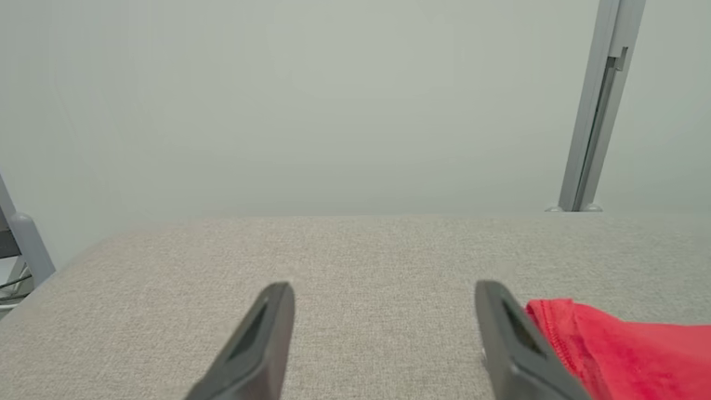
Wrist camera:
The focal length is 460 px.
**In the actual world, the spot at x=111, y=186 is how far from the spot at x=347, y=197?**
43.0 cm

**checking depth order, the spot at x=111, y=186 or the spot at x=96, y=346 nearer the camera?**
the spot at x=96, y=346

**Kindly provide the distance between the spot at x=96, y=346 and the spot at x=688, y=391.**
38.5 cm

